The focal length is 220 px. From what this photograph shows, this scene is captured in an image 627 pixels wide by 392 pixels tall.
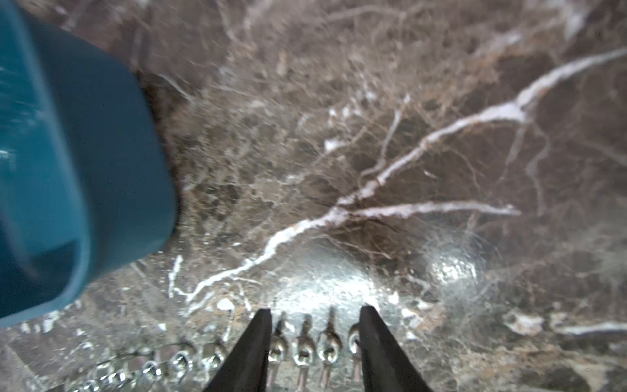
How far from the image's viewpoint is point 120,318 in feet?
0.67

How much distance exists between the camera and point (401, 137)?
122 mm

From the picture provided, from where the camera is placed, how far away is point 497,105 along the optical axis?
0.356 feet

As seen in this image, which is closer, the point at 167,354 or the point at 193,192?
the point at 193,192

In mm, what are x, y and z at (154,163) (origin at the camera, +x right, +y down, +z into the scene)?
(-107, -21, 150)

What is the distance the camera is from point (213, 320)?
0.17 m

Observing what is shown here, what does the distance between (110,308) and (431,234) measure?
0.924ft

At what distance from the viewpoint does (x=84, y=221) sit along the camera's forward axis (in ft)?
0.34

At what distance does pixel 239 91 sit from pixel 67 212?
20.5 centimetres

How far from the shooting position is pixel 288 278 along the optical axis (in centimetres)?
15.1

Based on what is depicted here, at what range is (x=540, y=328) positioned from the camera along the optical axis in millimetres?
114

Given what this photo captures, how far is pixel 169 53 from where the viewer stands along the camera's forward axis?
0.511ft

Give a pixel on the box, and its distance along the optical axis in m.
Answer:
[68,169], 0.100 m

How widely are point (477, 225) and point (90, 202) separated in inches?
7.72

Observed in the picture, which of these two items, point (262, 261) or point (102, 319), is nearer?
point (262, 261)

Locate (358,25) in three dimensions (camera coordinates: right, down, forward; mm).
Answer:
(26, -89, 122)

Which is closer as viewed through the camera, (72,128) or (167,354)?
(72,128)

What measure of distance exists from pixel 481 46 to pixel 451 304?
0.13m
